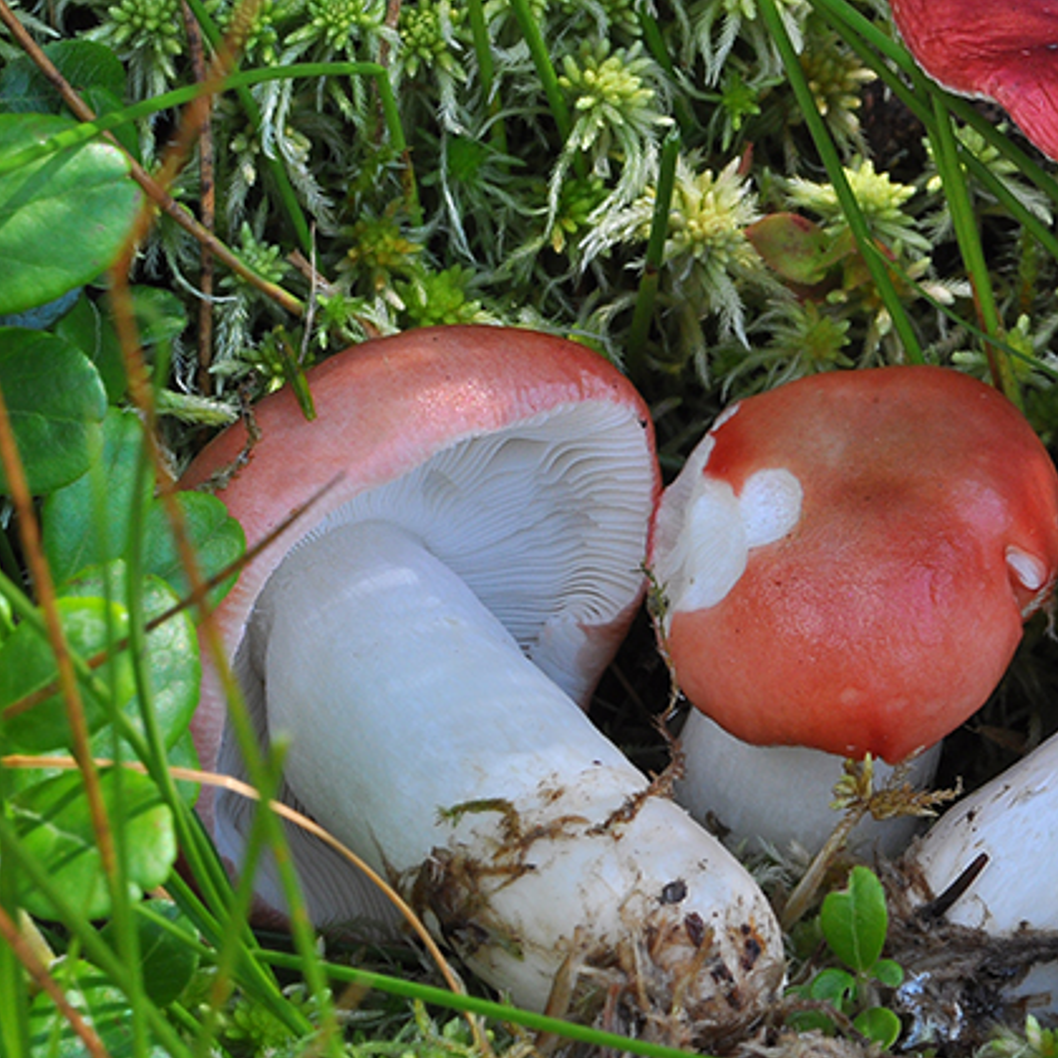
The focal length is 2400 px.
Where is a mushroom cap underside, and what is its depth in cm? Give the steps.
Pixel: (449, 482)
Opposite edges: (248, 542), (651, 442)
Size in the image = sqrt((651 - 248)^2 + (542 - 442)^2) = 415 px
True size: about 4.2 cm
Depth = focal length * true size / size in the image = 2400 * 4.2 / 415 = 24.3 cm
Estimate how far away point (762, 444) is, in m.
0.247
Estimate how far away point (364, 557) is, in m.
0.248
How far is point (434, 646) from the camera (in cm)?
24.4
